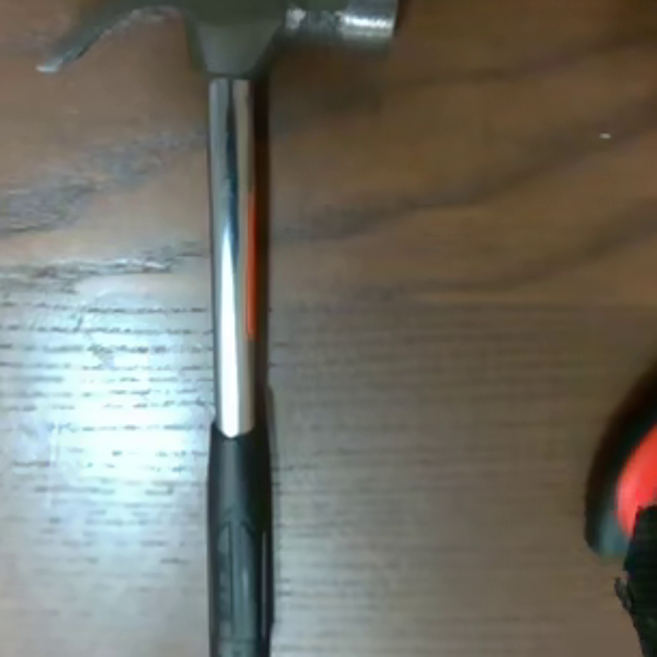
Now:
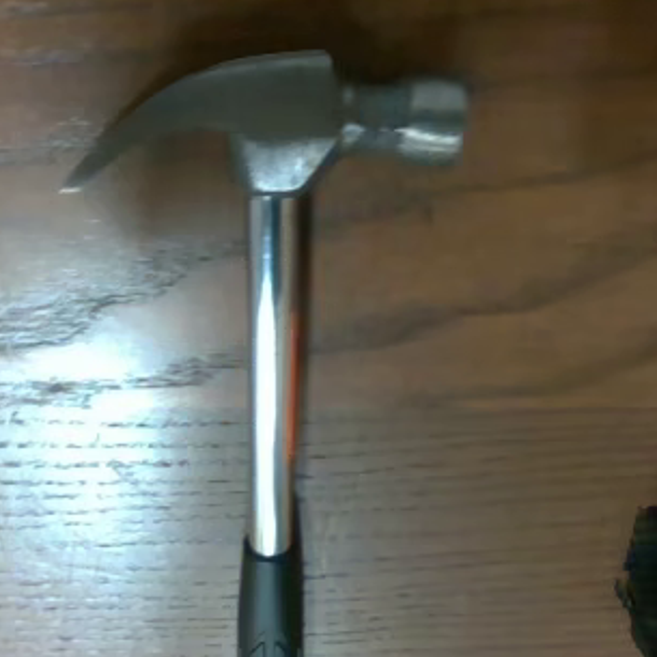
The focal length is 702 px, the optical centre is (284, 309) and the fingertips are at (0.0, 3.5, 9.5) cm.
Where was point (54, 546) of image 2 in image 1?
[43, 427]
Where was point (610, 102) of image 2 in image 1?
out of view
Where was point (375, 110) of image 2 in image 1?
out of view
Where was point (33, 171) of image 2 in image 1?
[20, 62]
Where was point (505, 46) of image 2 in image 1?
out of view
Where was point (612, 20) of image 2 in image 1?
out of view
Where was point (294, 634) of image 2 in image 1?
[260, 519]
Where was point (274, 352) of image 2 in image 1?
[235, 238]
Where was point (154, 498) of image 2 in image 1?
[132, 383]
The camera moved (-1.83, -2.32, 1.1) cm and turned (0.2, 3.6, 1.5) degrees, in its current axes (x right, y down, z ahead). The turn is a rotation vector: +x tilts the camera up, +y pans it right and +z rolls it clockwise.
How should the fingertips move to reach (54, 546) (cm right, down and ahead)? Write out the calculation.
In image 1: (43, 427)
Lens distortion: small
Corrected for the turn = (43, 427) rotated by (-0.2, -3.6, -1.5) degrees = (-4, 439)
Disparity in y = 439 - 546 = -107 px
Pixels from centre = 439 - 309 = 130 px
Depth = (focal length * move down - pixels from centre * move ahead) / disparity = (702 * (-2.32) - 130 * 1.1) / (-107) = (-1628.64 - 143) / (-107) = -1771.64 / (-107) = 16.6 cm
Right of the camera = (x - centre x) * depth / focal length = (54 - 284) * 16.6 / 702 = -5.4 cm
Down from the camera = (y - centre y) * depth / focal length = (546 - 309) * 16.6 / 702 = 5.6 cm
From the fingertips = (right, down, depth) - fingertips = (-5.4, 5.6, 16.6) - (0.0, 3.5, 9.5) = (-5.4, 2.1, 7.1) cm
Between the fingers? no
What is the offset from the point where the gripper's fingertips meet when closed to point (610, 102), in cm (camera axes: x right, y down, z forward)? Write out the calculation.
In image 1: out of view, so can't triangulate
Depth: about 12.5 cm
Right of the camera = (x - centre x) * depth / focal length = (610 - 284) * 12.5 / 702 = 5.8 cm
Down from the camera = (y - centre y) * depth / focal length = (102 - 309) * 12.5 / 702 = -3.7 cm
From the fingertips = (right, down, depth) - fingertips = (5.8, -3.7, 12.5) - (0.0, 3.5, 9.5) = (5.8, -7.2, 3.0) cm
Between the fingers? no
